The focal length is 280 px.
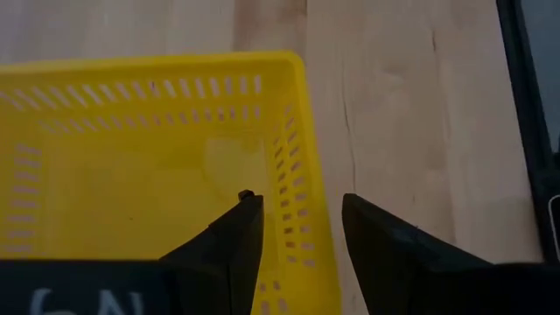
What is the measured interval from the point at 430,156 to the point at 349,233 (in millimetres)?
126

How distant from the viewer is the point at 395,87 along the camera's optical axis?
0.667ft

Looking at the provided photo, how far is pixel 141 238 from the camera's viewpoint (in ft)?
0.52

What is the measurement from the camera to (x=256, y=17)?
0.682 feet

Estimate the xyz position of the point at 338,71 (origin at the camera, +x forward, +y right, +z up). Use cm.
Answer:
(20.2, 4.0, 6.3)

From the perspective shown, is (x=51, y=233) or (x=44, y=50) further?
(x=44, y=50)

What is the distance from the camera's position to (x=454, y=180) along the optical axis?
19.0cm

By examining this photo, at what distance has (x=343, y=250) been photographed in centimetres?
17.1

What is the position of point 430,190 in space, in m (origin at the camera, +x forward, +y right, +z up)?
(0.187, 0.098, -0.020)

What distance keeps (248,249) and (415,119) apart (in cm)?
16.7

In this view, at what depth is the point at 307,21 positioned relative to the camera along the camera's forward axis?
0.21 m

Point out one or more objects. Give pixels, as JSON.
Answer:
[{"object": "side wall", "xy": [305, 218]}]

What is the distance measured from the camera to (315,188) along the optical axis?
0.11 metres

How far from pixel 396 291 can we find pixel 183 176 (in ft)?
0.45

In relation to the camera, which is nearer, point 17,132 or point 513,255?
point 17,132

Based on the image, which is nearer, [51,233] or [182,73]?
[182,73]

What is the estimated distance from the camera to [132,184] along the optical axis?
166 mm

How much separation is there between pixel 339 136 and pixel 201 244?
14.0 cm
